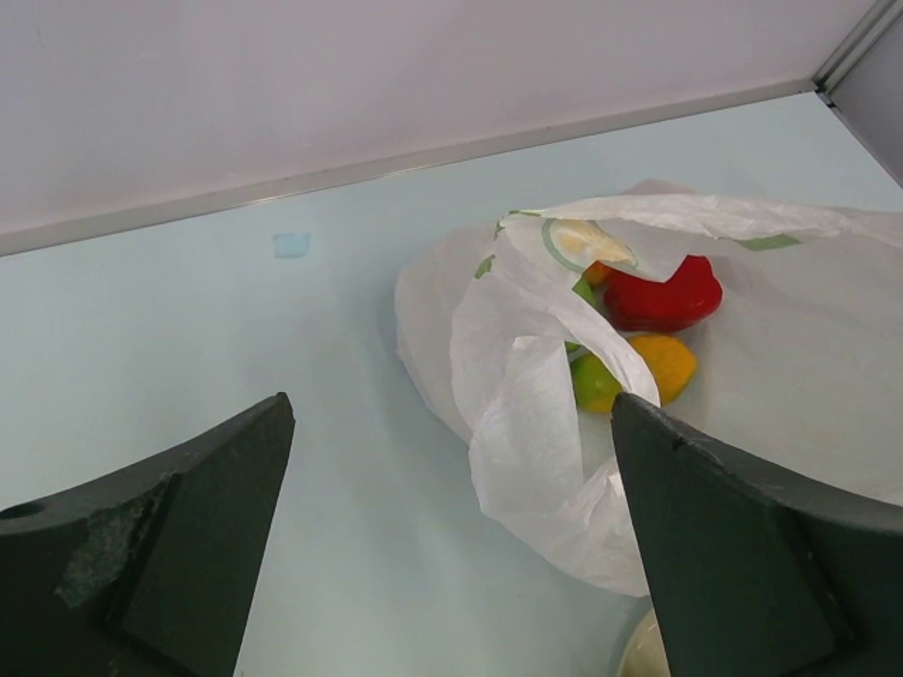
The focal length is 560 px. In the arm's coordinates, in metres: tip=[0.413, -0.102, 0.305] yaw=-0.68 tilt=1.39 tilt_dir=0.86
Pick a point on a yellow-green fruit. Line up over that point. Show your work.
Yellow-green fruit: pixel (597, 388)
Spot straight below the gripper: (396, 553)
Offset right in the picture ≈ 0.157 m
Offset up in the picture ≈ 0.124 m
Picture right, in the arm's axes = (cos(yaw), sin(yaw)) = (cos(-0.68), sin(-0.68)) = (0.778, -0.629)
Picture up, in the arm's axes = (-sin(yaw), cos(yaw)) = (0.629, 0.778)
Move = offset right × picture right + offset up × picture up = 0.157 × (0.778, -0.629) + 0.124 × (0.629, 0.778) = (0.200, -0.002) m
Target = tip + move = (0.413, -0.102) + (0.200, -0.002) = (0.613, -0.104) m
Distance to move = √(0.200² + (-0.002)²) = 0.200 m
Lined up to begin with (within 0.02 m)? 0.200 ≥ 0.02, so no
